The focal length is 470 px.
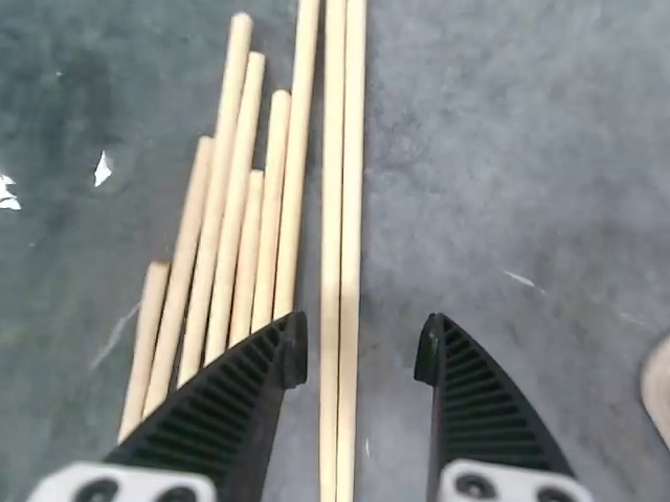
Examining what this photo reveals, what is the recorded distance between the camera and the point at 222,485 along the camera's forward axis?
0.08 metres

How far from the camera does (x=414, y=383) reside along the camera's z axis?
0.506ft

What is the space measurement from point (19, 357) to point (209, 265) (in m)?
0.06

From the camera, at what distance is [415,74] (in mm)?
138

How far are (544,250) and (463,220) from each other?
2.9cm

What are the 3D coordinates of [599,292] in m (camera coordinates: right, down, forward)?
(0.083, 0.013, 0.155)

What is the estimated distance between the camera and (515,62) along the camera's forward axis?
140mm

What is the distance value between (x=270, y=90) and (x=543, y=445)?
11.1 cm

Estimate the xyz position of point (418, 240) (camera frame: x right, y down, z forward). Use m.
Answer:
(0.023, -0.004, 0.146)

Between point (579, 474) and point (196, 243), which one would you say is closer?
point (196, 243)

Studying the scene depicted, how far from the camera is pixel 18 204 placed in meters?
0.13

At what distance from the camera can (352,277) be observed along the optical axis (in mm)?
143

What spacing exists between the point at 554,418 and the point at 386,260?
81mm

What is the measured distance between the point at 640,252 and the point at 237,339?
0.431ft

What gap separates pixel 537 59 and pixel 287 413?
133mm

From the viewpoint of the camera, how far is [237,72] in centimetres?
13.1

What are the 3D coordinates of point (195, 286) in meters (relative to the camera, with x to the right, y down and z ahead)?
(-0.044, 0.010, 0.138)

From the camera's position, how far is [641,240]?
0.15m

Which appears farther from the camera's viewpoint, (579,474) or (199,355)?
(579,474)

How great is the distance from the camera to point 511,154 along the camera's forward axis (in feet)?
0.47

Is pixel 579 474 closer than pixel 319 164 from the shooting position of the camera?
No
